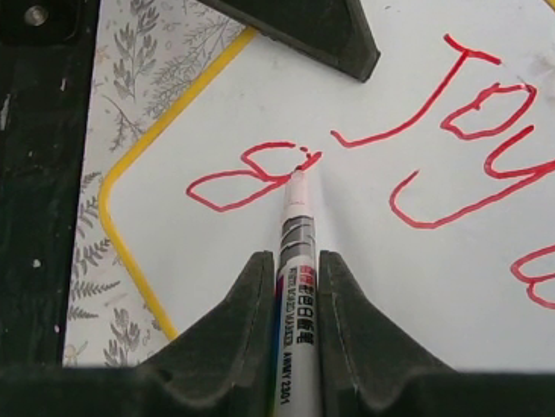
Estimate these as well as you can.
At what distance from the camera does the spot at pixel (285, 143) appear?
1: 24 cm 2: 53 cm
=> 1
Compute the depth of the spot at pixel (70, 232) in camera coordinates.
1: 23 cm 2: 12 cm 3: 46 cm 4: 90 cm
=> 3
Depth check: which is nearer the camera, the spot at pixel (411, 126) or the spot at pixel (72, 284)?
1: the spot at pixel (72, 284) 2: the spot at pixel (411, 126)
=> 2
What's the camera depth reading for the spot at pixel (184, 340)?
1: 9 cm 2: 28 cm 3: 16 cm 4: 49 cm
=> 1
